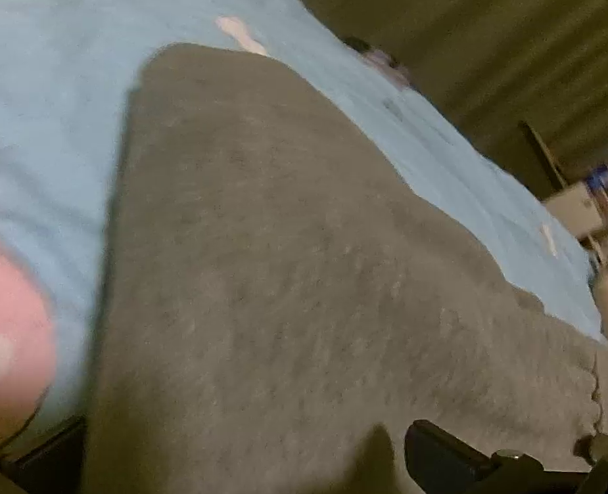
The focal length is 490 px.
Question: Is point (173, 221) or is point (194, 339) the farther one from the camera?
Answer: point (173, 221)

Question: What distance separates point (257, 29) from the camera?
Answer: 12.6 inches

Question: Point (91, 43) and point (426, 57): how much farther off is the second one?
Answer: 39.9 inches

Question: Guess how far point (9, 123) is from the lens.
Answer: 5.8 inches

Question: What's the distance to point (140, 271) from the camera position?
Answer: 5.4 inches

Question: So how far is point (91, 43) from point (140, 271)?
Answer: 5.1 inches

